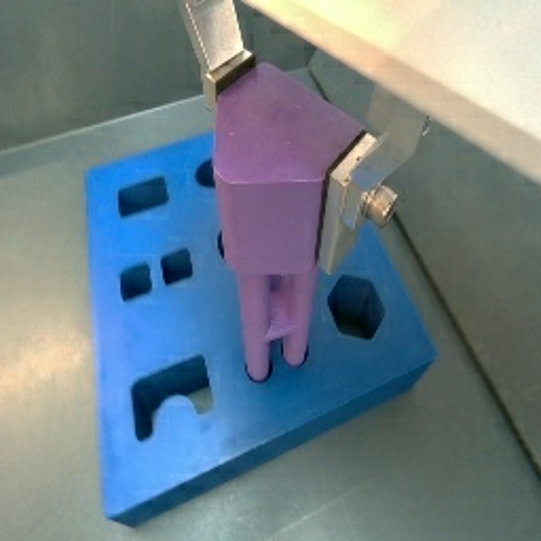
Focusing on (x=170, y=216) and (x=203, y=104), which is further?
(x=203, y=104)

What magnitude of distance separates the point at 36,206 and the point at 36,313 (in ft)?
0.352

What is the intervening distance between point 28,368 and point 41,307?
0.147 ft

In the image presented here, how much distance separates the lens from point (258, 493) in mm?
235

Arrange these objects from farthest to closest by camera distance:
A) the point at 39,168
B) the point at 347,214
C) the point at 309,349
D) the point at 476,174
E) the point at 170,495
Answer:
the point at 39,168, the point at 476,174, the point at 309,349, the point at 170,495, the point at 347,214

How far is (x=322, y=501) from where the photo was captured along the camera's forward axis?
0.763 feet

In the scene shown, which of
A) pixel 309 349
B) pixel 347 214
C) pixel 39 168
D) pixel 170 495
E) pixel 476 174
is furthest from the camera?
pixel 39 168

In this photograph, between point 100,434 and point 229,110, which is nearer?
point 229,110

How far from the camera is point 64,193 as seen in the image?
1.183 ft

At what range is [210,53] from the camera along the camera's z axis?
5.23 inches

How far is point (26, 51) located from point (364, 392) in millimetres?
414

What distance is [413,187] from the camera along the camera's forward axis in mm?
327

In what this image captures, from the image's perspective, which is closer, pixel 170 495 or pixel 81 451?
pixel 170 495

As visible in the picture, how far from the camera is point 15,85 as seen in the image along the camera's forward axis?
14.13 inches

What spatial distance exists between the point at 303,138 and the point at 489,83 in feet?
0.218

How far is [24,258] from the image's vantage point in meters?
0.322

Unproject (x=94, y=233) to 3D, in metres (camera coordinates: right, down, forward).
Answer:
(-0.141, -0.023, 0.271)

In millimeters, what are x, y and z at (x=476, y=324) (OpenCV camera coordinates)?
(179, 34, 275)

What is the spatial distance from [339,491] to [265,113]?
20.4 cm

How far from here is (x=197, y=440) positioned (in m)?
0.203

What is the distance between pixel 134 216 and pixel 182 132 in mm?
156

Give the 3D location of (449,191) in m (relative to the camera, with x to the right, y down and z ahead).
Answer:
(0.169, -0.054, 0.299)

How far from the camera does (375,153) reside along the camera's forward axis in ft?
0.357
